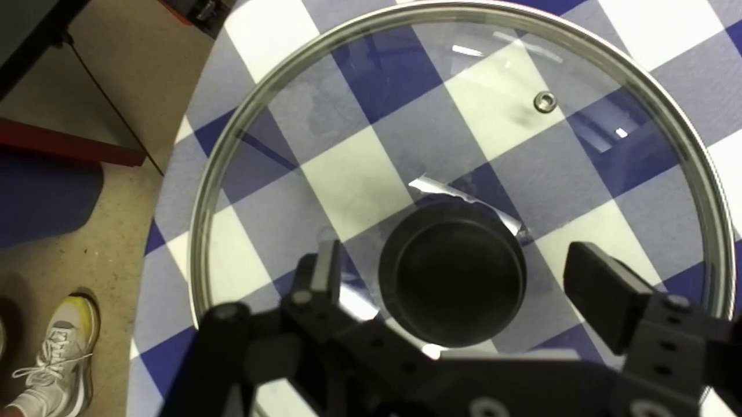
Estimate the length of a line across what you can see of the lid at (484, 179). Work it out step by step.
Real size ≈ 23.8 cm
Edge pixels: (207, 169), (719, 188)
Size in the image = √((719 - 207)² + (188 - 169)²) = 512 px
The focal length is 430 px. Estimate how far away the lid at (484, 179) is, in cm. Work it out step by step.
Depth = focal length × real size / size in the image = 430 × 23.8 / 512 = 20.0 cm
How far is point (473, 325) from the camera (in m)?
0.156
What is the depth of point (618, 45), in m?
0.197
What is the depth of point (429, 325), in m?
0.157
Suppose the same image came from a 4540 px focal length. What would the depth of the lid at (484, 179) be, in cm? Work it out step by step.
Depth = focal length × real size / size in the image = 4540 × 23.8 / 512 = 211.0 cm
